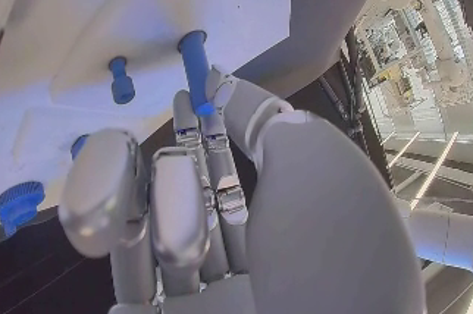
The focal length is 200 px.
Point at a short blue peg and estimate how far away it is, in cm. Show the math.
Position in the image: (119, 77)
Endpoints: (119, 56), (124, 104)
Apparent size = √((124 - 119)² + (104 - 56)²) = 48 px
Real size ≈ 2.4 cm
Depth = focal length · real size / apparent size = 200 · 2.4 / 48 = 10.0 cm
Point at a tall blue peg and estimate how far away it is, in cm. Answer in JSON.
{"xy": [193, 63], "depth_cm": 11.8}
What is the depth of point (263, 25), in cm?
17.3
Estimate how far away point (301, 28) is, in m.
0.225
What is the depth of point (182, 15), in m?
0.103
